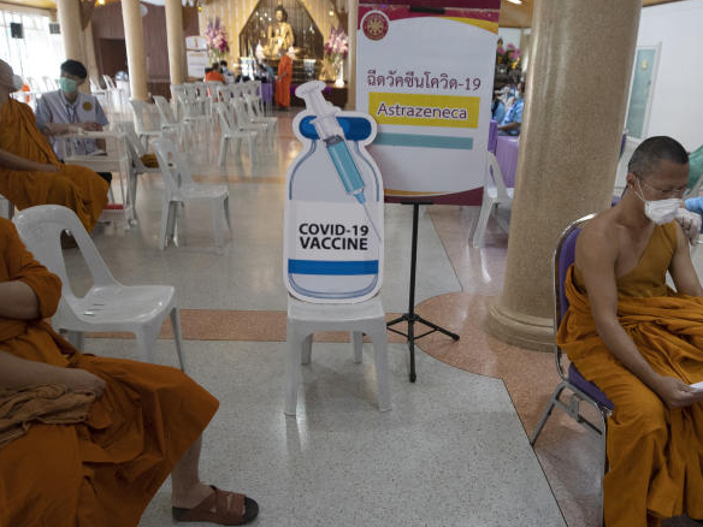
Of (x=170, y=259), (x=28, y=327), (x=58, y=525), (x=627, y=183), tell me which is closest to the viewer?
(x=58, y=525)

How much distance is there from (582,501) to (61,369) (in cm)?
165

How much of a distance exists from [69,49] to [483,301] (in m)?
9.98

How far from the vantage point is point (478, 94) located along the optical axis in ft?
8.41

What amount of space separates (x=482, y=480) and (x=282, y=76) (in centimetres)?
1513

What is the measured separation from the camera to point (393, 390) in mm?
2621

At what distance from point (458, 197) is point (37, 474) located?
198 centimetres

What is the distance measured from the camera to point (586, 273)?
6.26 feet

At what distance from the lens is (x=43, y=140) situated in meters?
4.02

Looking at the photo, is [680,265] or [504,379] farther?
[504,379]

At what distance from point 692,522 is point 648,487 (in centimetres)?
39

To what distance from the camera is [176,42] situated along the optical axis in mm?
14645

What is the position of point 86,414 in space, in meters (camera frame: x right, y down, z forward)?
(-0.65, 0.37, 1.41)

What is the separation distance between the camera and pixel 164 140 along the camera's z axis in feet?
14.2

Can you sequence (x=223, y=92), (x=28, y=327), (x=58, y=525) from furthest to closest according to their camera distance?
(x=223, y=92)
(x=28, y=327)
(x=58, y=525)

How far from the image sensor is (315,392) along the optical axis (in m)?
2.60

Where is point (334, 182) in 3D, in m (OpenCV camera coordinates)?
(-0.08, -0.32, 2.44)

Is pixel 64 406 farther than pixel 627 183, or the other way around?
pixel 627 183

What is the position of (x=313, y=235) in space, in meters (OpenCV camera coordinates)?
(-0.16, -0.11, 2.45)

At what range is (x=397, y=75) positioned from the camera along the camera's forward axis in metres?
2.51

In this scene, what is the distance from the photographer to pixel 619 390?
1.79 m

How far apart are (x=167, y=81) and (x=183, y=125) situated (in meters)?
12.3

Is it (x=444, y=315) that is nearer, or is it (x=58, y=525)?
(x=58, y=525)
